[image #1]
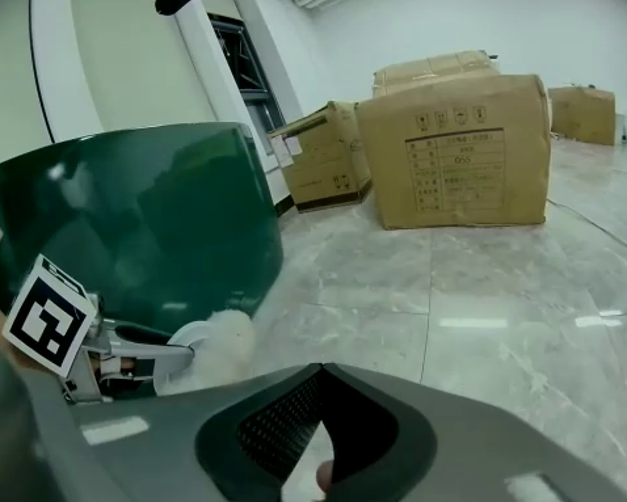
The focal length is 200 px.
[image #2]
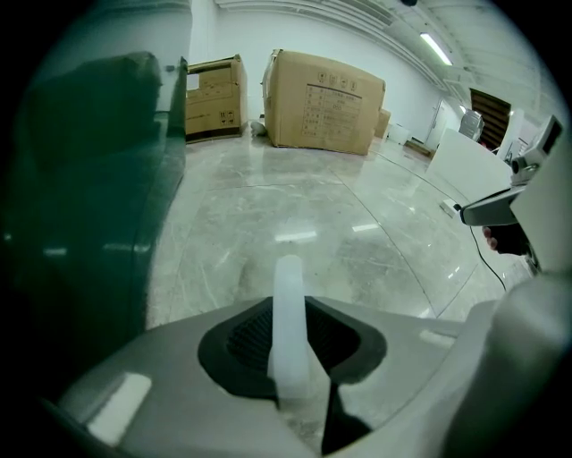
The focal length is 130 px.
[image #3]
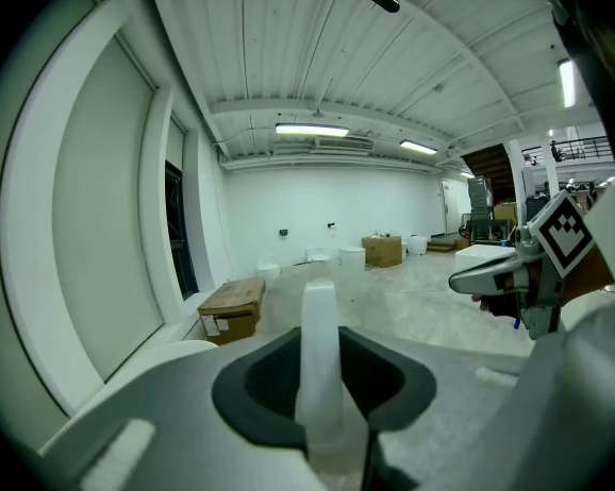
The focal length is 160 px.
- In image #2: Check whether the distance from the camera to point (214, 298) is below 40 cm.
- yes
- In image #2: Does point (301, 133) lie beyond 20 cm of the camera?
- yes
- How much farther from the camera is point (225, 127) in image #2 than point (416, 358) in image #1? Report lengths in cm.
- 42.0 cm
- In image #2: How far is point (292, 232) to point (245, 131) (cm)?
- 116.8 cm
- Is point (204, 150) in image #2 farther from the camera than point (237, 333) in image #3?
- no
